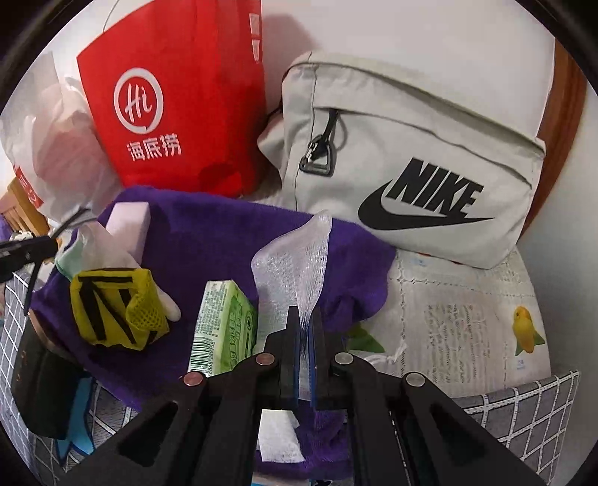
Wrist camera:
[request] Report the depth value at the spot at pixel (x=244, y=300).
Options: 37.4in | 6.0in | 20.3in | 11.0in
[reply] 6.0in
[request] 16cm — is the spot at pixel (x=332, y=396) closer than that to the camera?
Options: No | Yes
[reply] Yes
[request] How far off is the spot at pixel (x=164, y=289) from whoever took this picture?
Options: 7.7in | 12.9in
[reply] 7.7in
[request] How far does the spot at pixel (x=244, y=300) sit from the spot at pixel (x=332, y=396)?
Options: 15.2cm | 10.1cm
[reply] 10.1cm
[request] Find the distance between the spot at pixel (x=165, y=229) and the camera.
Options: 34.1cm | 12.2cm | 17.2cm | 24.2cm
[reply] 24.2cm
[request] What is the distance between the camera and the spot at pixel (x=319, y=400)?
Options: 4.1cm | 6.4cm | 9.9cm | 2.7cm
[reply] 6.4cm
